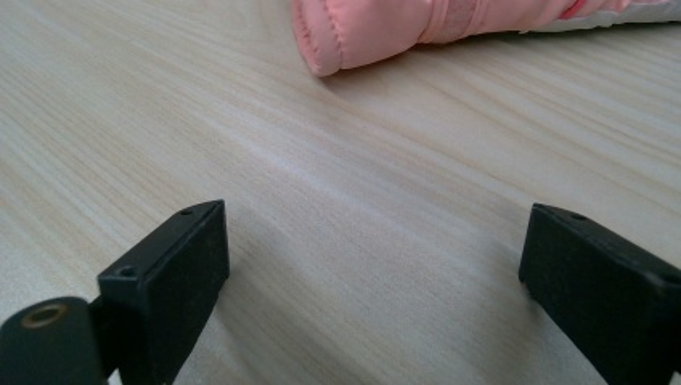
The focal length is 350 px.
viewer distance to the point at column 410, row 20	11.7 centimetres
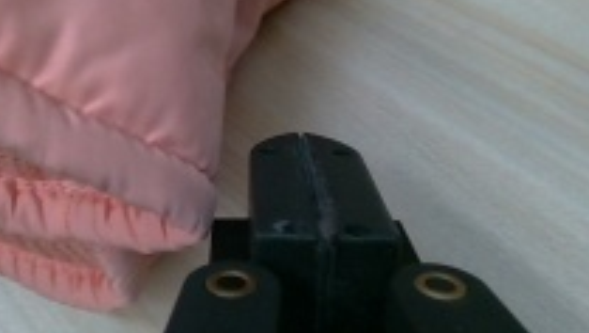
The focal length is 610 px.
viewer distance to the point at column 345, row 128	16.3 centimetres
